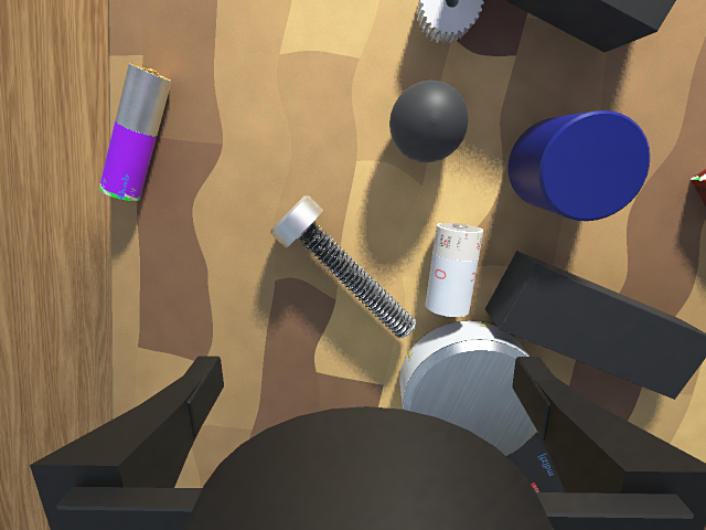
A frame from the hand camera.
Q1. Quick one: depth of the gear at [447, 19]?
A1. roughly 19.8 cm

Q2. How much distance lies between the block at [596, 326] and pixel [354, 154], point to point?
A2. roughly 16.6 cm

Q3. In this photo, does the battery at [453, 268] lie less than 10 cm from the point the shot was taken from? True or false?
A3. false

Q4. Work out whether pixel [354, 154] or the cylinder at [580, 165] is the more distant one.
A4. pixel [354, 154]

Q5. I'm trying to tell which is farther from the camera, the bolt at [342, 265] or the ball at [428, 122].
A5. the bolt

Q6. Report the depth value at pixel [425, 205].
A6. roughly 24.2 cm

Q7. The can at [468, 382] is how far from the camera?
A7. roughly 23.4 cm

